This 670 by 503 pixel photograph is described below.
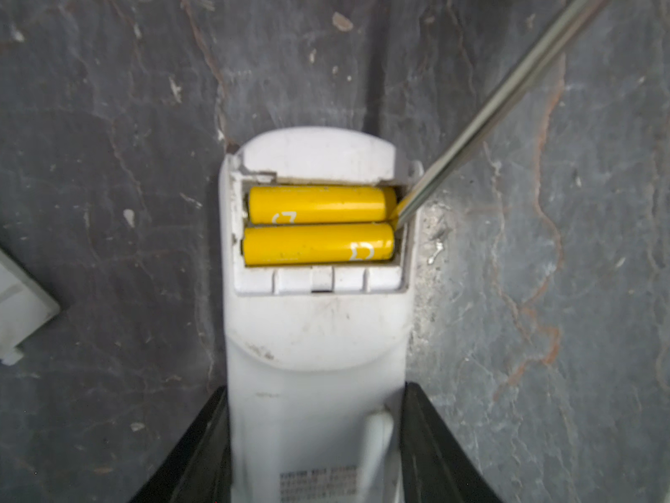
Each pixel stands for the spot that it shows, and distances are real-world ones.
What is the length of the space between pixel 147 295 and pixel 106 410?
44mm

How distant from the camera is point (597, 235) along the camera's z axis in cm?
10.6

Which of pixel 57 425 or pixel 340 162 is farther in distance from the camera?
pixel 57 425

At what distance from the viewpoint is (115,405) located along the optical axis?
0.319 feet

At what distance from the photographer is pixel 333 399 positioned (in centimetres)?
8.5

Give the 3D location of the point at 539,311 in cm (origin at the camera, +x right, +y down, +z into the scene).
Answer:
(7.4, 2.0, 10.8)

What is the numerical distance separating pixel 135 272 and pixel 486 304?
123 millimetres

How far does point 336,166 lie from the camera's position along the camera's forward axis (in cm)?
7.6

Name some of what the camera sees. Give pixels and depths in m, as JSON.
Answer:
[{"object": "remote", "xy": [317, 348], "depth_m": 0.079}]

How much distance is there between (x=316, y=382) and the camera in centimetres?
8.3

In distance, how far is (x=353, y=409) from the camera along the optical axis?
8.7 cm

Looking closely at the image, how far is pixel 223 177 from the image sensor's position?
0.07 metres

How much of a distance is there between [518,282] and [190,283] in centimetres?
11.5

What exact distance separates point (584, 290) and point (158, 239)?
15.1 cm

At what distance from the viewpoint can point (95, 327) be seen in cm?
9.2

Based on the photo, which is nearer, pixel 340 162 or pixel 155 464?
pixel 340 162

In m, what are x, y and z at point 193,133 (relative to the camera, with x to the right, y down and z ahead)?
(-0.045, -0.035, 0.085)
